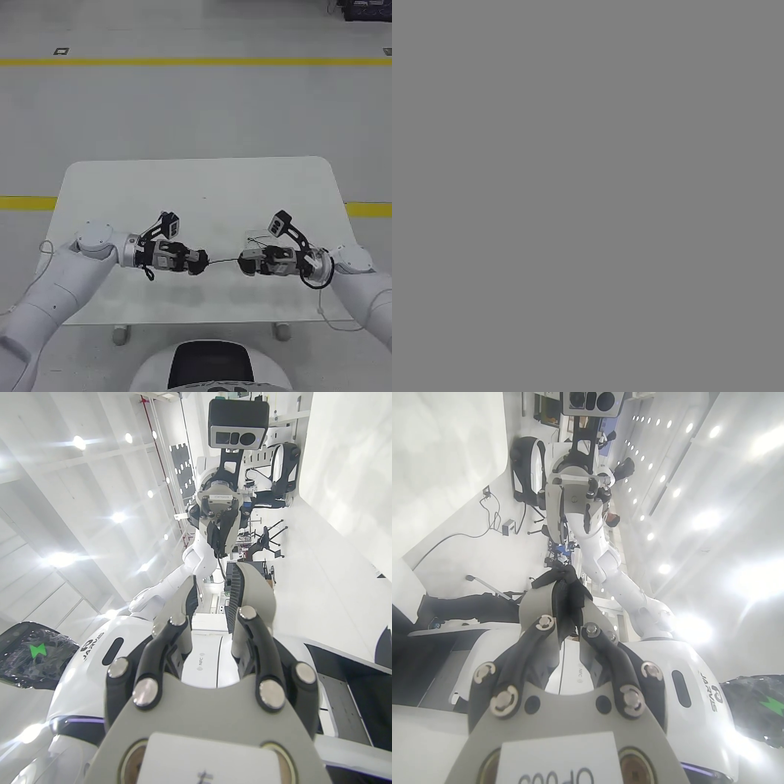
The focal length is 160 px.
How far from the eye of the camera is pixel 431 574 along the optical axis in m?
1.055

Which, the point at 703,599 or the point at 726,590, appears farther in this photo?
the point at 703,599

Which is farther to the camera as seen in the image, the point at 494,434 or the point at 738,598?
the point at 738,598

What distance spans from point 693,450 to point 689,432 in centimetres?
60.2

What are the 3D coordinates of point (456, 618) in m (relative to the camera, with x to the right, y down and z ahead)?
(-0.751, 0.176, 0.873)

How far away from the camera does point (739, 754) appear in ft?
1.180

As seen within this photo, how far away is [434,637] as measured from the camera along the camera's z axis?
0.507 metres

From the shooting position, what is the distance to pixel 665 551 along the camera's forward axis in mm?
5138

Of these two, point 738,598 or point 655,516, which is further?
point 655,516

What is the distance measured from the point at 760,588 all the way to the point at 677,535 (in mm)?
2242

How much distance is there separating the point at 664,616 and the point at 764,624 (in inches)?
145.09

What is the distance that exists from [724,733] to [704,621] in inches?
170.43

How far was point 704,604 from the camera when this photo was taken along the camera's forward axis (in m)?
4.029

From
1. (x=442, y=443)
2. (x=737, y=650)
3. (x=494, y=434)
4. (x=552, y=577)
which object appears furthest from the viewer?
(x=737, y=650)

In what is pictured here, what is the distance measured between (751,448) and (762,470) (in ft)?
1.872

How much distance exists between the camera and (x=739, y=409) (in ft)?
12.320

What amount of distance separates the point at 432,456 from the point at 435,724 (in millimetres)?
471

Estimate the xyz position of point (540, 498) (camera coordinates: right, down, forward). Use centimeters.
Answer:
(-5.9, -11.0, 19.7)

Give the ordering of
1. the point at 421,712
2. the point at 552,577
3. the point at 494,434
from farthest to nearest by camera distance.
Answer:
the point at 494,434
the point at 421,712
the point at 552,577

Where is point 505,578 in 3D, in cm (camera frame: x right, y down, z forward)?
(-125.5, -13.9, 238.1)

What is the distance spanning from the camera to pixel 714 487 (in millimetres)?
4080

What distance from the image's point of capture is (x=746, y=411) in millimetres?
3643

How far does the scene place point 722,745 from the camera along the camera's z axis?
33.3 centimetres
